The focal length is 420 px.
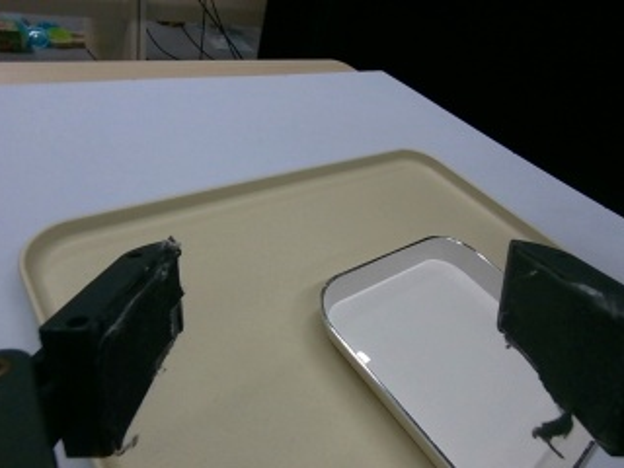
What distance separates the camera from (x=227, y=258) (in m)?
0.279

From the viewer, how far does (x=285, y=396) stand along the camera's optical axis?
0.218 m

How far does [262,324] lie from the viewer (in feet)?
0.812

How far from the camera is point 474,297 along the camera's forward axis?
31.5 centimetres

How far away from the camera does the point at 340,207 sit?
0.357 metres

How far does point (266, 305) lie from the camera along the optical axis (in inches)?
10.20

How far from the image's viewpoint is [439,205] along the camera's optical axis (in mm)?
398

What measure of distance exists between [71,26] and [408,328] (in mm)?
2397

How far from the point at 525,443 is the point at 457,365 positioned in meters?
0.053

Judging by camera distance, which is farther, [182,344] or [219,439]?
[182,344]

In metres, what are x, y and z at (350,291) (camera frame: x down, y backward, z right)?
(0.038, -0.280, 0.025)

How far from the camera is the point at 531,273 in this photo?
87 millimetres

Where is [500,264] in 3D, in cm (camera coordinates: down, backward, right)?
(2.5, -35.4, 15.7)

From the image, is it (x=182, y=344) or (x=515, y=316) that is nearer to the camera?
(x=515, y=316)

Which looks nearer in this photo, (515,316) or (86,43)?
(515,316)

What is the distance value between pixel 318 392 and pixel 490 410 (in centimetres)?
10.2

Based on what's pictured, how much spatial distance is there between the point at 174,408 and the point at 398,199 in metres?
0.264

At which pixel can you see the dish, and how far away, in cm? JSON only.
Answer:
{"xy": [441, 342], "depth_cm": 27.3}
